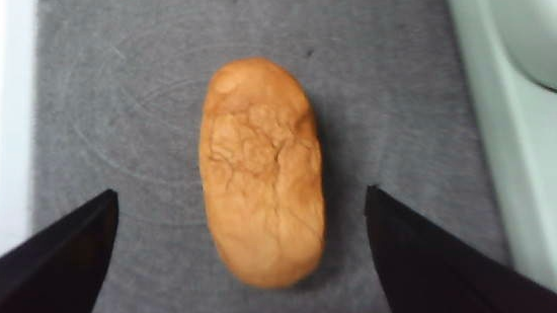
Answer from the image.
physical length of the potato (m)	0.091
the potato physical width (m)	0.047
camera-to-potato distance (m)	0.181
